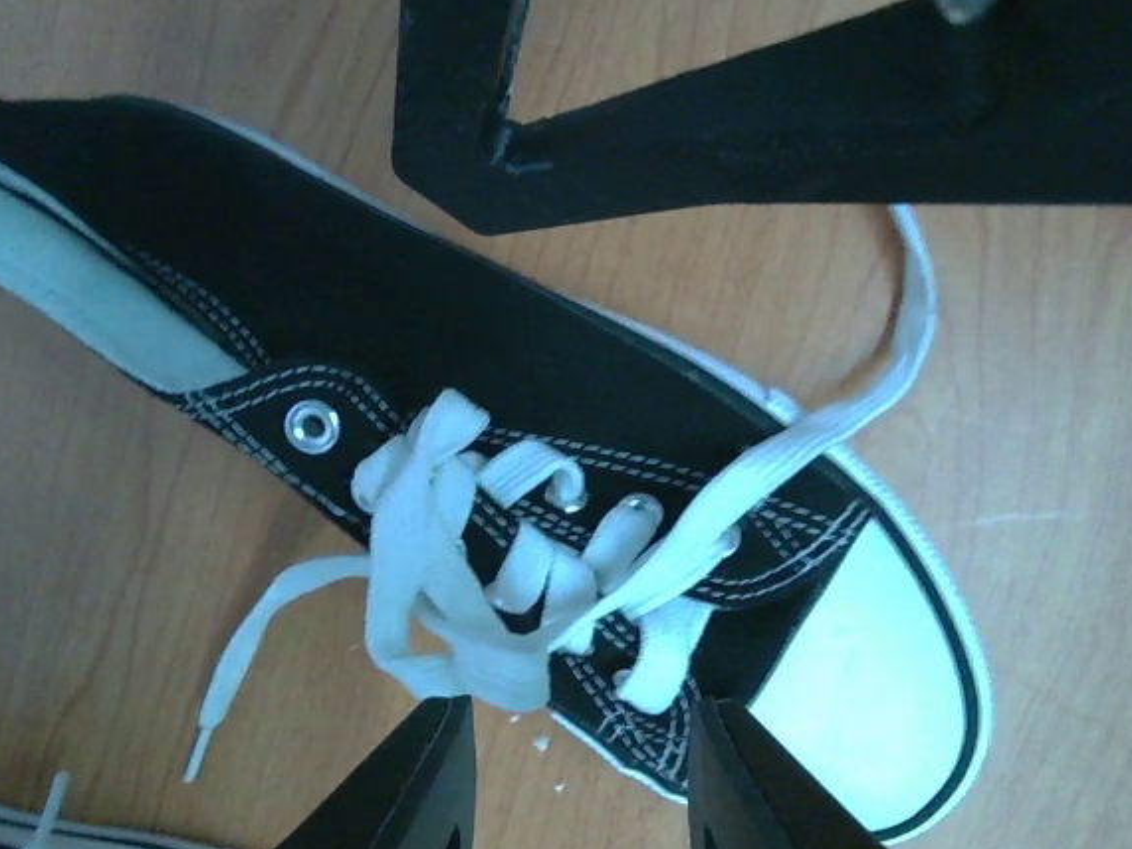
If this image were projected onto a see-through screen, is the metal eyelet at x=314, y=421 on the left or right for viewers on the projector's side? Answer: left
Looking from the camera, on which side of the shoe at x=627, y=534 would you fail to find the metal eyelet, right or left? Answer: right
